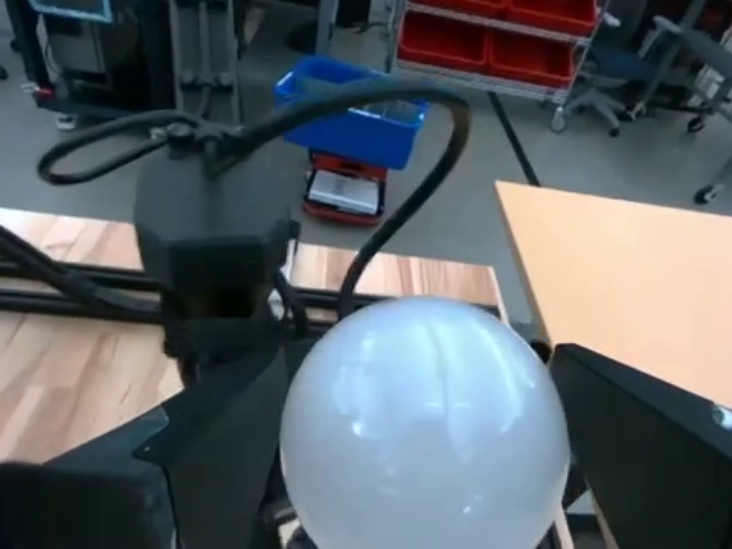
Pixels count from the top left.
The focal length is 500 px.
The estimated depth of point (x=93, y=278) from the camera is 62.2 cm.
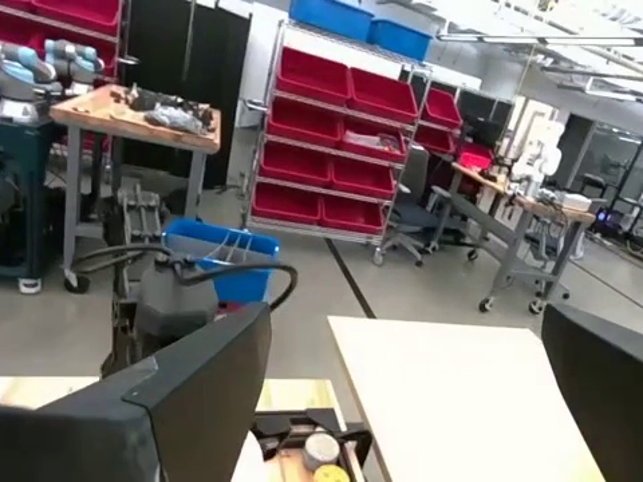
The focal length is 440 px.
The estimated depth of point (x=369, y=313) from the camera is 299.8 cm.
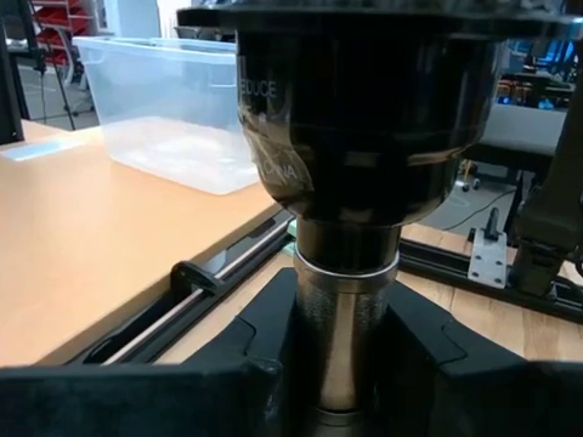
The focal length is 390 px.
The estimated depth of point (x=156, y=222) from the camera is 50.9 cm.
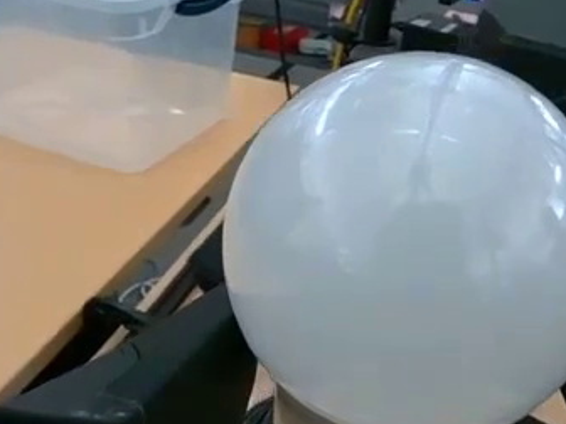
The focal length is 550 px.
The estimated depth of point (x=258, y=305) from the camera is 7.7 cm.
